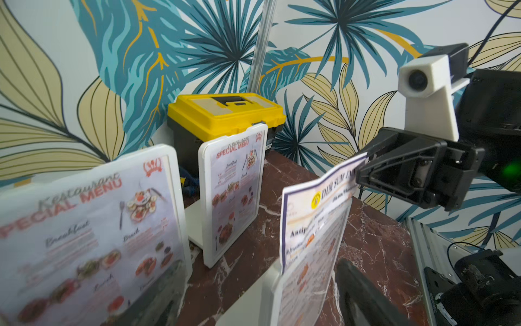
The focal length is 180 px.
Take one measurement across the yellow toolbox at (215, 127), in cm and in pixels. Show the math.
Real size ≈ 35.6 cm
Opposite edges: (173, 139), (282, 108)
Size in the image = √((282 - 173)² + (139 - 108)²) = 113 px
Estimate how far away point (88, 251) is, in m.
0.168
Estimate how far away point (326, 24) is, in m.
0.599
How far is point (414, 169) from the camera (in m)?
0.194
